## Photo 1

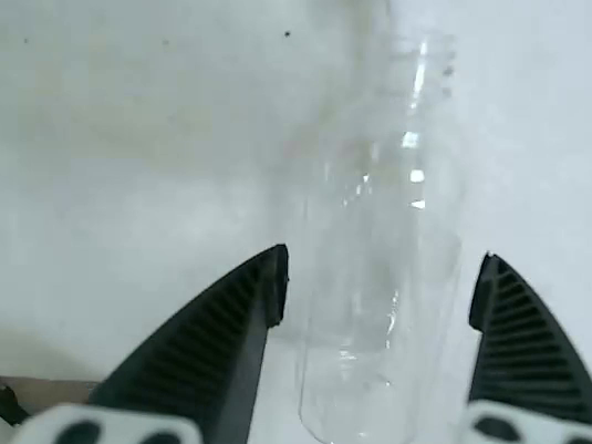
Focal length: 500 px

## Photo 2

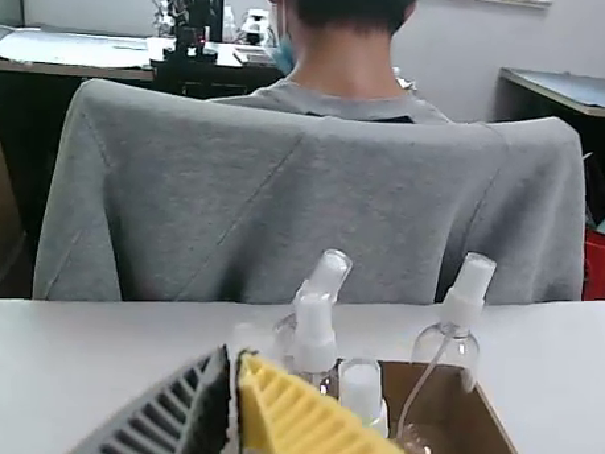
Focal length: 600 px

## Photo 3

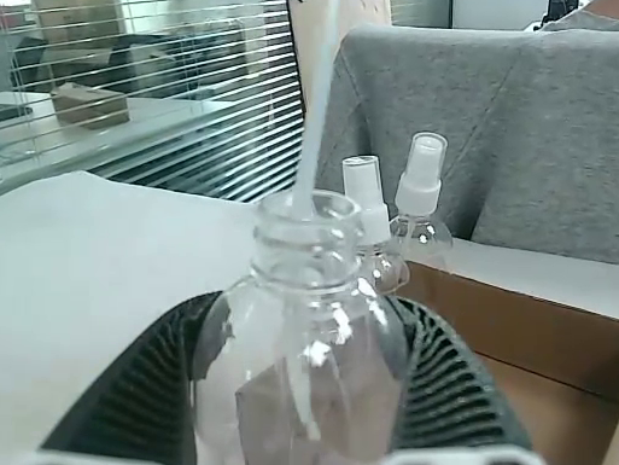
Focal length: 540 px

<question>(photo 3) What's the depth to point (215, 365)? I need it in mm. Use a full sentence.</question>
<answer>In camera coordinates, point (215, 365) has a depth of 108 millimeters.</answer>
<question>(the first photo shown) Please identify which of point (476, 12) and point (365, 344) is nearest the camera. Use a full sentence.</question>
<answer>Point (476, 12) and point (365, 344) differ in depth, and the closer of them is point (476, 12).</answer>
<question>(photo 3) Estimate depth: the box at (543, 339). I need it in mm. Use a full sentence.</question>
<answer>The distance from the camera to the box at (543, 339) comes out to 313 millimeters.</answer>
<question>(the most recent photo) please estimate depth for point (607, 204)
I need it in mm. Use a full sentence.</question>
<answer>Point (607, 204) lies at roughly 419 millimeters from the camera.</answer>
